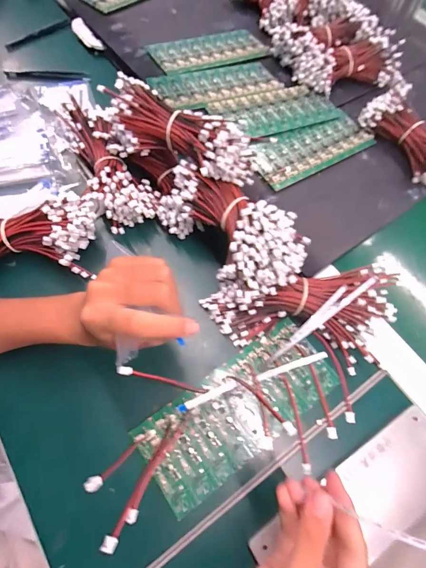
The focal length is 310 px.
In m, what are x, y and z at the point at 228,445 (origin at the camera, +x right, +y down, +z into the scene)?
(0.014, 0.151, 0.294)

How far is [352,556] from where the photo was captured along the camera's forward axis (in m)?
0.193

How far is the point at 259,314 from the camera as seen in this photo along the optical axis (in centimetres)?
34.1

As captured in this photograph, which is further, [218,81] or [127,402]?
[218,81]

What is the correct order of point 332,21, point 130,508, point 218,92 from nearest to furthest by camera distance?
point 130,508
point 218,92
point 332,21

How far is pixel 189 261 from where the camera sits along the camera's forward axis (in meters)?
0.395

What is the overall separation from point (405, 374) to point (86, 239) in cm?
37.3

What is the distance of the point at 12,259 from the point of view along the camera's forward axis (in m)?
0.367

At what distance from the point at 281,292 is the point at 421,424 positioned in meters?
0.182

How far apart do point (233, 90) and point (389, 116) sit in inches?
8.87

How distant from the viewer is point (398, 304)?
0.855 metres

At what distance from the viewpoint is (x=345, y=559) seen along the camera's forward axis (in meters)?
0.194

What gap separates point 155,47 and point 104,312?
1.572 feet

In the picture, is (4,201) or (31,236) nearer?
(31,236)

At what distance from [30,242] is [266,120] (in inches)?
13.71

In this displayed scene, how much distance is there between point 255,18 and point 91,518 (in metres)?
0.783

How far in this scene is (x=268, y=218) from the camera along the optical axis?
289mm

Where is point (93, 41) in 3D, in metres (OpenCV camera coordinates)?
(-0.197, -0.399, 0.518)

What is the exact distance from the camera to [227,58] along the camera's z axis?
1.660 ft

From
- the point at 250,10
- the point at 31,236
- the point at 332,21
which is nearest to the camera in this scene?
the point at 31,236

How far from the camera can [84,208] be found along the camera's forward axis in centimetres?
34.2

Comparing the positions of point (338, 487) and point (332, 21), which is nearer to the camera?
point (338, 487)

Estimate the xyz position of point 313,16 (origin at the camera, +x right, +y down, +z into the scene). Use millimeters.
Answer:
(163, -435, 513)
